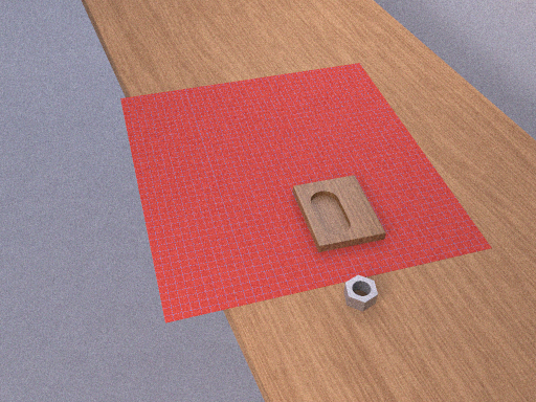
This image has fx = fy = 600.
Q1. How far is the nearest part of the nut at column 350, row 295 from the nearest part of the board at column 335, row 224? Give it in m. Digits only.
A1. 0.054

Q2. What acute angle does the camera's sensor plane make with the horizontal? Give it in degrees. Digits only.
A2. 45

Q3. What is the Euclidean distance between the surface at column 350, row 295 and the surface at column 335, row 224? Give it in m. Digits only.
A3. 0.116

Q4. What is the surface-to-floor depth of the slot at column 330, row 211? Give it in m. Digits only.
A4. 0.008

